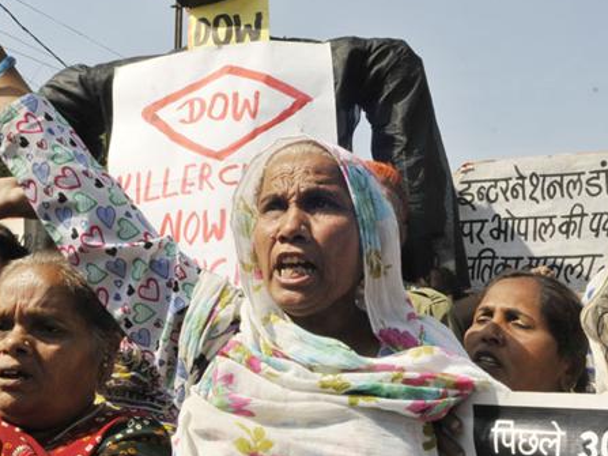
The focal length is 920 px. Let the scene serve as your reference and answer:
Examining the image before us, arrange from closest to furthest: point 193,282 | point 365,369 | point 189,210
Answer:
1. point 365,369
2. point 193,282
3. point 189,210

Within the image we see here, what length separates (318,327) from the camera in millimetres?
1747

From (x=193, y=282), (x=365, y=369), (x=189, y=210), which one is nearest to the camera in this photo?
(x=365, y=369)

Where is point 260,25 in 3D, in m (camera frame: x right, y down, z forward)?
(-0.19, -0.87, 3.93)

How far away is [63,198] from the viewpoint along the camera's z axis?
204 cm

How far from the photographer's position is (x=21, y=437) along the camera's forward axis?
1953 mm

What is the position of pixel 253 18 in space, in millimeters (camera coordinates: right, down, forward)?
(-218, -906, 3950)

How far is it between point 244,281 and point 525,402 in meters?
0.58

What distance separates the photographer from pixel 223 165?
362 cm

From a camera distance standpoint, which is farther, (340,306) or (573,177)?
(573,177)

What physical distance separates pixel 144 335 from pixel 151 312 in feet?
0.16

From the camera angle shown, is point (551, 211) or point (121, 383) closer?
point (121, 383)

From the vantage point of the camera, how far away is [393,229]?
1768 millimetres

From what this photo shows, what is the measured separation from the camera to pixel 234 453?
1554 millimetres

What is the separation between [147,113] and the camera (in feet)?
12.7

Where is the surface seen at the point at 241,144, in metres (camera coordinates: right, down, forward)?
(-0.24, -0.33, 3.60)

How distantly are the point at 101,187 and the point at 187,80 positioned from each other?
185 centimetres

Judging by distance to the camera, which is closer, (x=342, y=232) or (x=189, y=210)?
(x=342, y=232)

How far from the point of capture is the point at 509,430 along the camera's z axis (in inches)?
60.6

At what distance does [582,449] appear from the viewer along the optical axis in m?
1.48

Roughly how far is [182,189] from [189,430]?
2.09 meters

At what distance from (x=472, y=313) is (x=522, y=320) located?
0.41m

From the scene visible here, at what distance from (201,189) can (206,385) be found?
1.99 m
